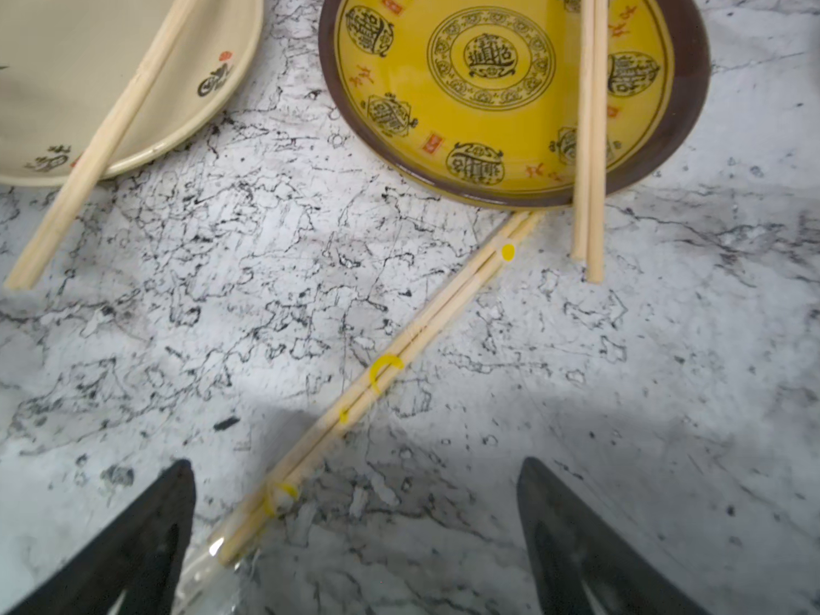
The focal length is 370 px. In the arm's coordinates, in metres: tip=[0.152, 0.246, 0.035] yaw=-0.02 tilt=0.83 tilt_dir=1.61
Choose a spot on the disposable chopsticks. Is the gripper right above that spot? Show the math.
Disposable chopsticks: at (373, 379)
Where the gripper would land: (364, 473)
Offset right in the picture ≈ 0.003 m
Offset up in the picture ≈ 0.028 m
Picture right, in the arm's axes = (cos(yaw), sin(yaw)) = (cos(-0.02), sin(-0.02)) = (1.000, -0.020)
Picture up, in the arm's axes = (-sin(yaw), cos(yaw)) = (0.020, 1.000)
Move = offset right × picture right + offset up × picture up = 0.003 × (1.000, -0.020) + 0.028 × (0.020, 1.000) = (0.004, 0.028) m
New position = tip + move = (0.152, 0.246) + (0.004, 0.028) = (0.156, 0.274) m
Length of the move = √(0.004² + 0.028²) = 0.028 m
Lined up (within 0.02 m)? 0.028 ≥ 0.02, so no
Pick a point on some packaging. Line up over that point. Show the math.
Packaging: at (200, 578)
Where the gripper would land: (364, 473)
Offset right in the picture ≈ -0.050 m
Offset up in the picture ≈ -0.027 m
Picture right, in the arm's axes = (cos(yaw), sin(yaw)) = (cos(-0.02), sin(-0.02)) = (1.000, -0.020)
Picture up, in the arm's axes = (-sin(yaw), cos(yaw)) = (0.020, 1.000)
Move = offset right × picture right + offset up × picture up = -0.050 × (1.000, -0.020) + (-0.027) × (0.020, 1.000) = (-0.051, -0.026) m
New position = tip + move = (0.152, 0.246) + (-0.051, -0.026) = (0.101, 0.220) m
Length of the move = √((-0.051)² + (-0.026)²) = 0.057 m
Lined up before moving (within 0.02 m)? 0.057 ≥ 0.02, so no
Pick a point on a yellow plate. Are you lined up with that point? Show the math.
Yellow plate: at (470, 193)
Where the gripper would land: (364, 473)
Offset right in the picture ≈ 0.038 m
Offset up in the picture ≈ 0.087 m
Picture right, in the arm's axes = (cos(yaw), sin(yaw)) = (cos(-0.02), sin(-0.02)) = (1.000, -0.020)
Picture up, in the arm's axes = (-sin(yaw), cos(yaw)) = (0.020, 1.000)
Move = offset right × picture right + offset up × picture up = 0.038 × (1.000, -0.020) + 0.087 × (0.020, 1.000) = (0.040, 0.086) m
New position = tip + move = (0.152, 0.246) + (0.040, 0.086) = (0.192, 0.332) m
Length of the move = √(0.040² + 0.086²) = 0.095 m
Lined up (within 0.02 m)? 0.095 ≥ 0.02, so no
